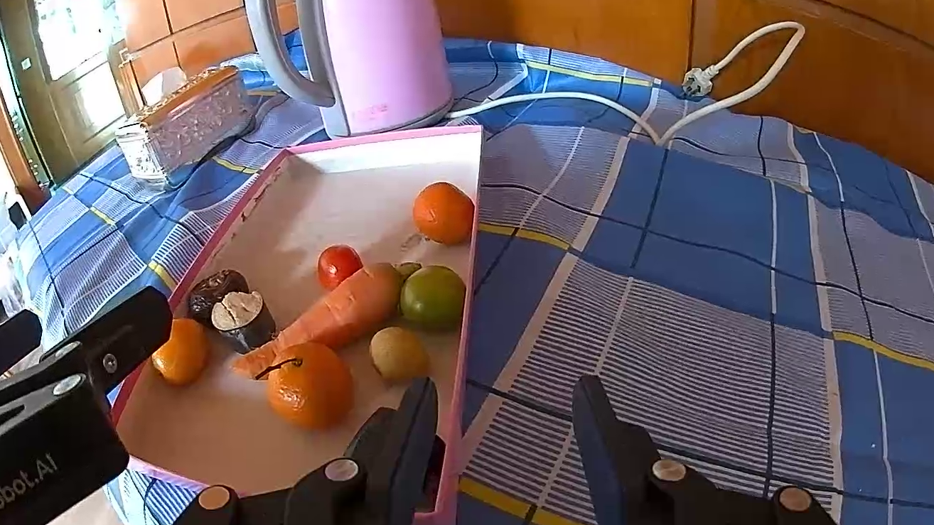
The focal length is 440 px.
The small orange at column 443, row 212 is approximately 37 mm in width.
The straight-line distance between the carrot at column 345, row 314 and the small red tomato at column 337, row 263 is 42 mm.
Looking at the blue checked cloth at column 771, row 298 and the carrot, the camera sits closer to the carrot.
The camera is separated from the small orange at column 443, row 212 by 255 mm.
